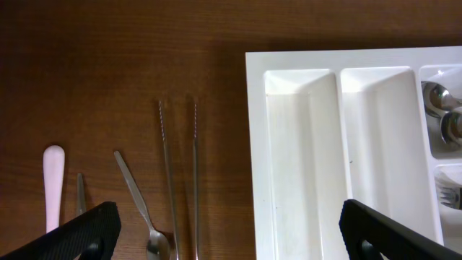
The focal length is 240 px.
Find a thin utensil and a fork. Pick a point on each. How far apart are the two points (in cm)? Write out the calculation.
Thin utensil: at (161, 111), depth: about 27.6 cm
Fork: at (450, 197), depth: about 26.8 cm
Offset across the image: about 35.0 cm
Depth offset = 27.6 - 26.8 = 0.8 cm
Total distance = sqrt(offset across the image^2 + depth offset^2) = sqrt(35.0^2 + 0.8^2) = 35.0 cm
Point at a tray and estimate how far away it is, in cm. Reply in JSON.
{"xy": [345, 143], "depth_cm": 22.7}
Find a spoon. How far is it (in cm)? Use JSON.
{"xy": [161, 246], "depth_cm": 25.6}
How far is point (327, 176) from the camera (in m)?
0.25
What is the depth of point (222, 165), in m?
0.27
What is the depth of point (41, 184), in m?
0.26
